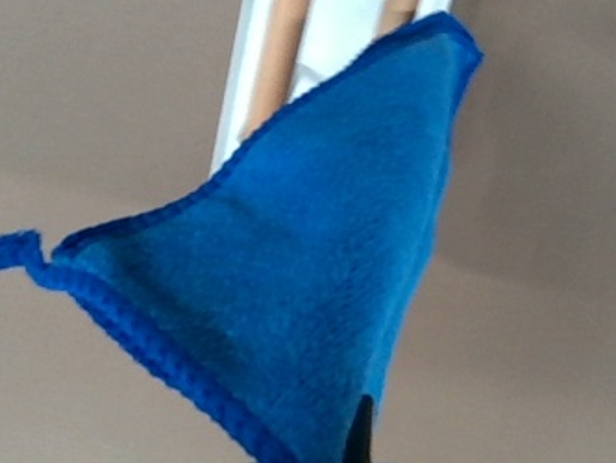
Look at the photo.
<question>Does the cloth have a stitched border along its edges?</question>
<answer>Yes, it does.</answer>
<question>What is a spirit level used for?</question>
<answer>It is used to check whether a surface is level or plumb.</answer>
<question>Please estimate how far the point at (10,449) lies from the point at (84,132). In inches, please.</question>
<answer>Approximately 10.2 inches.</answer>
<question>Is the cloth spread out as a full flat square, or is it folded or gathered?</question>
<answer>The cloth is folded or gathered into a roughly triangular shape.</answer>
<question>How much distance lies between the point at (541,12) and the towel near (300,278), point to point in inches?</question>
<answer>10.2 inches</answer>
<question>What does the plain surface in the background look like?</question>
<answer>It is a plain beige-brown surface.</answer>
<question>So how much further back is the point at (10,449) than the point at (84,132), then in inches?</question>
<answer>That's about 4.6 inches.</answer>
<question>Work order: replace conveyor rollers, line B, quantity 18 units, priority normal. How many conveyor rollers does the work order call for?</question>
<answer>18 units</answer>
